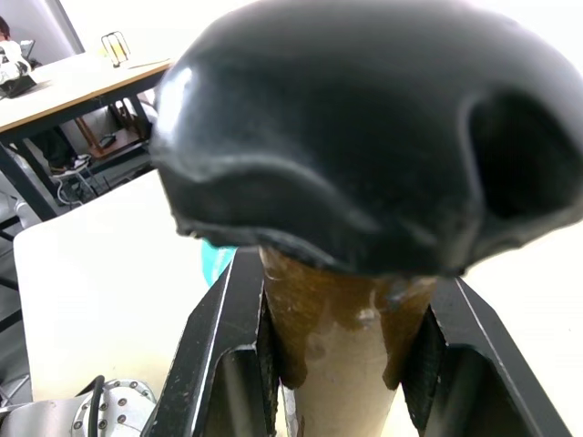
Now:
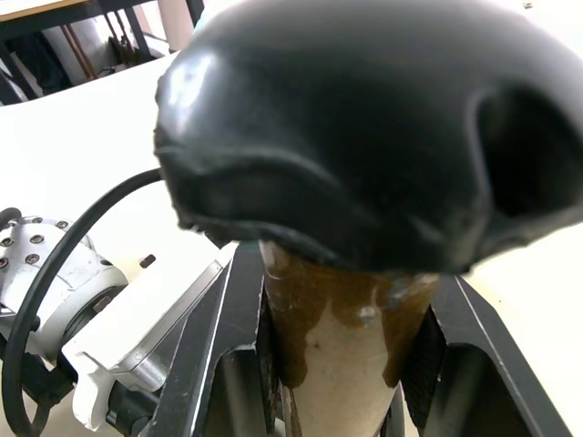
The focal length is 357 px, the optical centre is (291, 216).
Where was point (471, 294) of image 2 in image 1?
on the gripper
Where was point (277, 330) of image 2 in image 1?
on the gripper
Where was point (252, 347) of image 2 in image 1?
on the gripper
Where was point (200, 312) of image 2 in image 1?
on the gripper
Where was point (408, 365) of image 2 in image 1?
on the gripper
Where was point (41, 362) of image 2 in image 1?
out of view
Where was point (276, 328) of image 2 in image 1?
on the gripper
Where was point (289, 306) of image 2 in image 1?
on the gripper
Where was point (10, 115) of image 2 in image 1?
[49, 232]
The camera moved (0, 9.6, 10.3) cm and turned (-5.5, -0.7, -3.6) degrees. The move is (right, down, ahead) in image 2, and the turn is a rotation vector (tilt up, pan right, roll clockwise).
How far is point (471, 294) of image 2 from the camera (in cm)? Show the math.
Match in image 1: it moves with the camera, so can't triangulate
Depth ≈ 6.6 cm
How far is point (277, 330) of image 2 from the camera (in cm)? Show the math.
Match in image 1: it moves with the camera, so can't triangulate
Depth ≈ 6.3 cm
